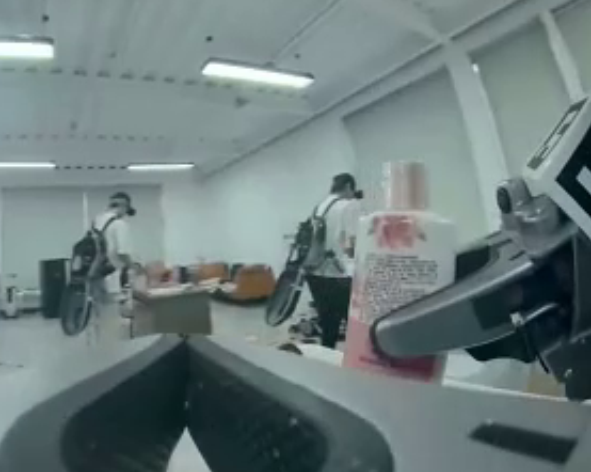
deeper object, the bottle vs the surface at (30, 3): surface at (30, 3)
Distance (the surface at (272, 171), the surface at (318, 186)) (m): 1.08
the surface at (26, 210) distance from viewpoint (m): 4.32
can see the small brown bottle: No.
